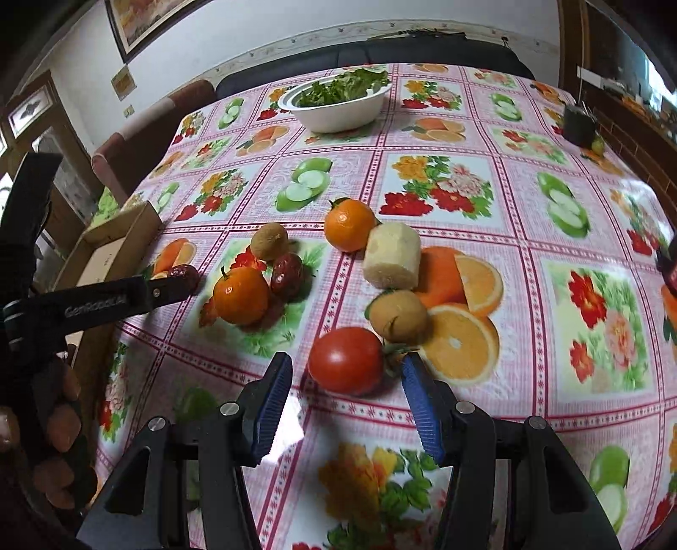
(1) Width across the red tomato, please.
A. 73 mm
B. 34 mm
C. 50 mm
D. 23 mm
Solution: B.
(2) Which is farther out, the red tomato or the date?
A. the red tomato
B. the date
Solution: B.
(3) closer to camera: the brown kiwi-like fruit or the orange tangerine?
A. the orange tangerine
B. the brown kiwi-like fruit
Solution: B.
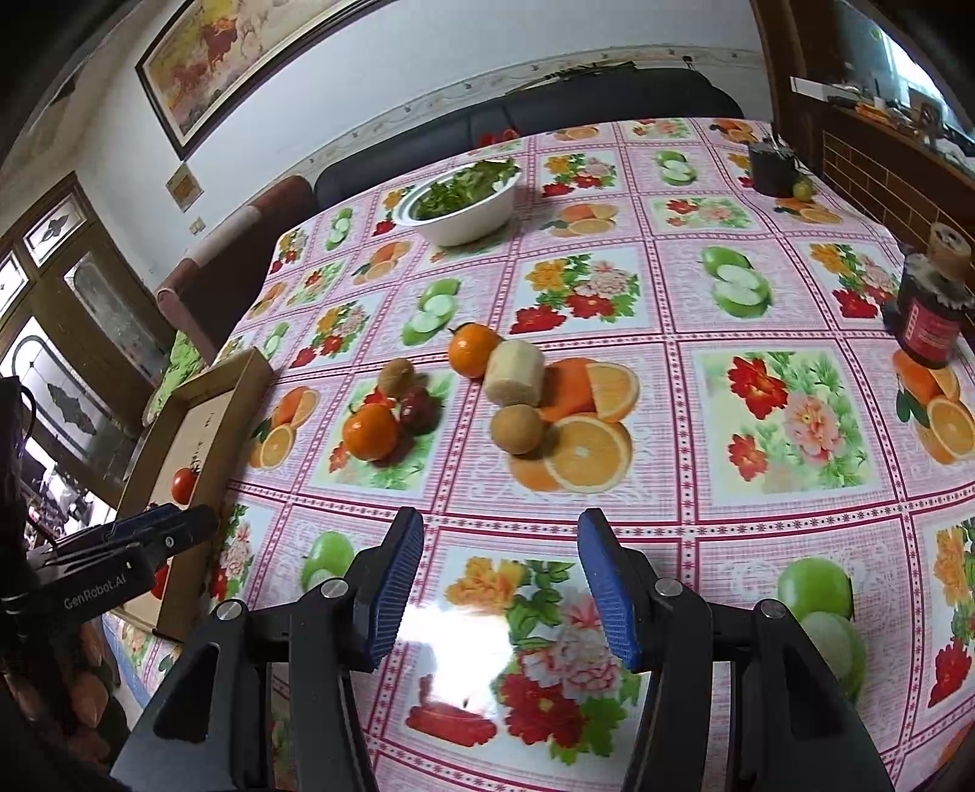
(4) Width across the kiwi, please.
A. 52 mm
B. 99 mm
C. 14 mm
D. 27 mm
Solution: D.
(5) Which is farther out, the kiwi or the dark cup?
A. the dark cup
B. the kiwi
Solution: A.
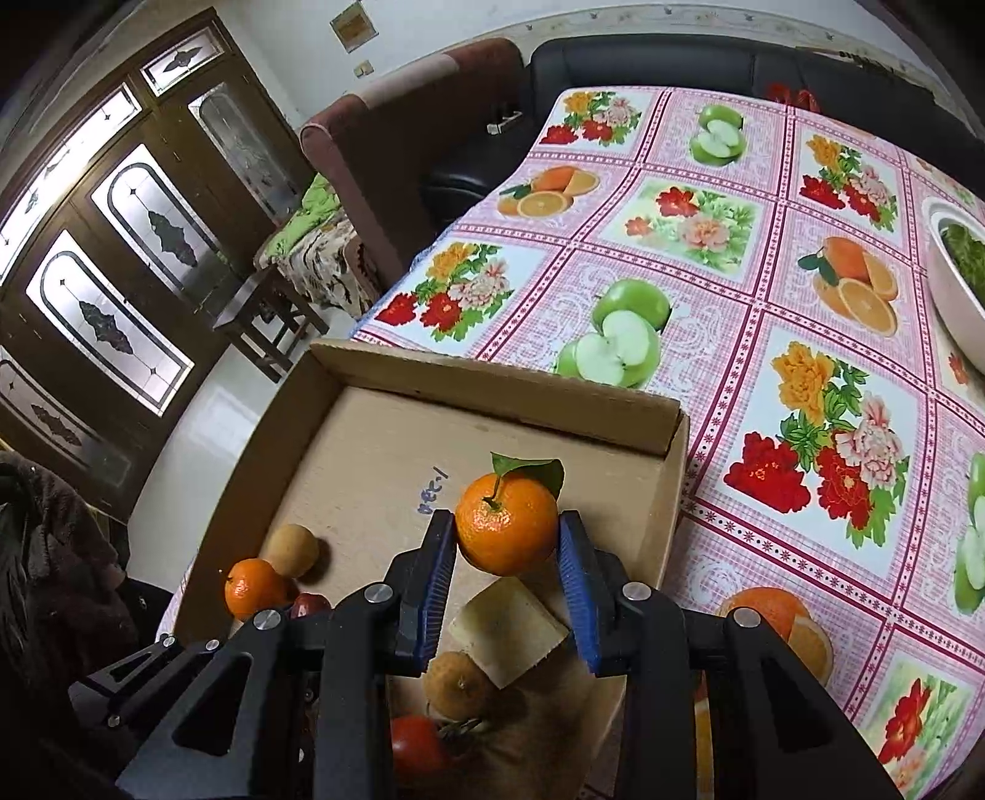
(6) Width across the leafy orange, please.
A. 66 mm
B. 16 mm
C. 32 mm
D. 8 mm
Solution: C.
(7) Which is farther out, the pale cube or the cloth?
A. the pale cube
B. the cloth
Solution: B.
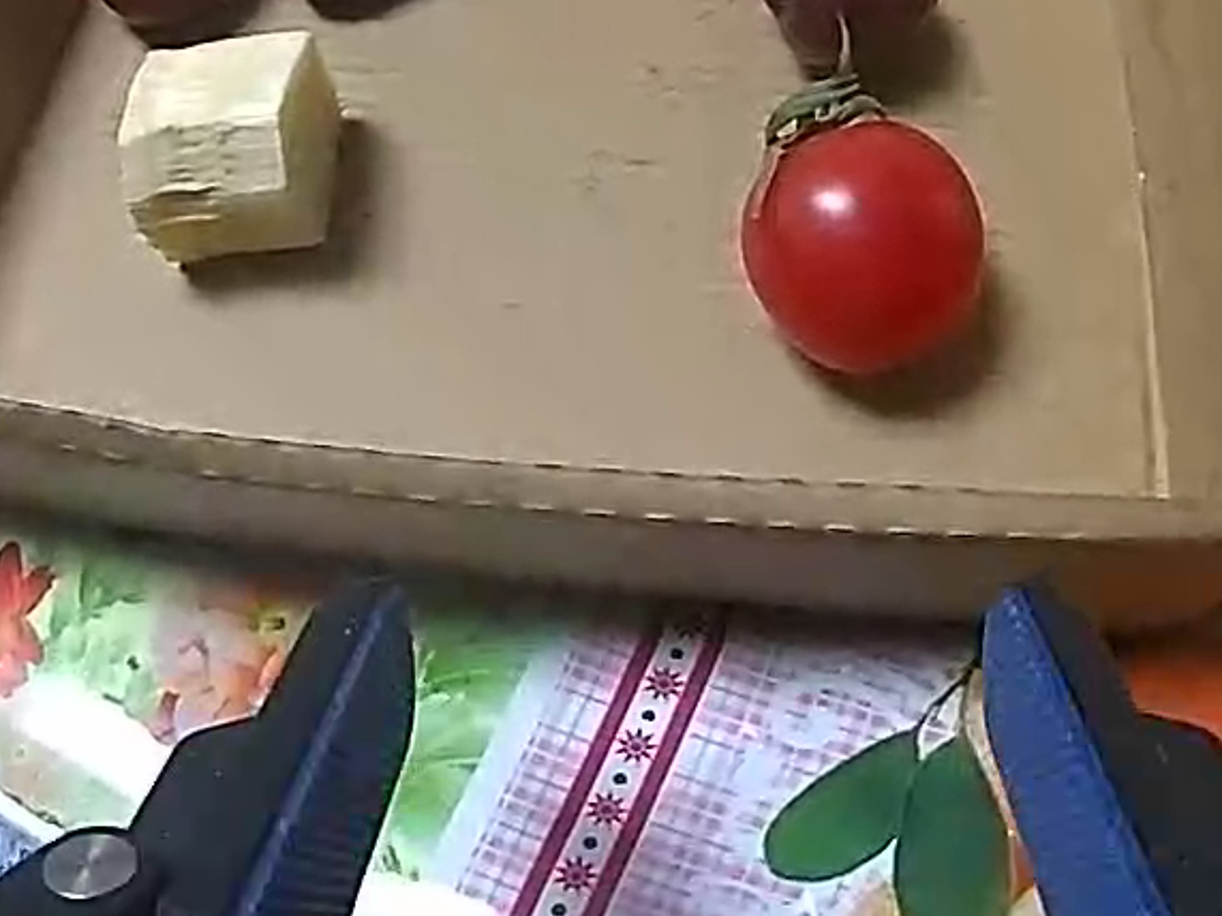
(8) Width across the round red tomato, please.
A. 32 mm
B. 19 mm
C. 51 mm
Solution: A.
